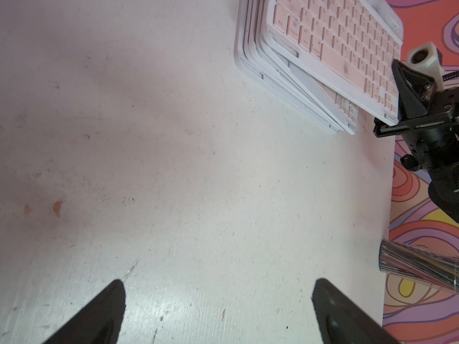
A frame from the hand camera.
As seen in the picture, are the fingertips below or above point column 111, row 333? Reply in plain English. The fingertips appear above point column 111, row 333 in the picture.
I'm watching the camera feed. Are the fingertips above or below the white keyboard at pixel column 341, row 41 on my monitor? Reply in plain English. The fingertips appear below the white keyboard at pixel column 341, row 41 in the image.
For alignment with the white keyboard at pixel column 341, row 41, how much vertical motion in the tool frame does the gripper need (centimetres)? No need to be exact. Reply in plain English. In the end effector frame, the vertical misalignment between the approach axis and the white keyboard at pixel column 341, row 41 is 11 cm up.
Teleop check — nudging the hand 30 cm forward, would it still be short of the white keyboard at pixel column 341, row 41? No.
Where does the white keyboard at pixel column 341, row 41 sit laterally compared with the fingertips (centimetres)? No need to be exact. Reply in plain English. The TCP must translate sideways to align with the white keyboard at pixel column 341, row 41, by 14 cm right.
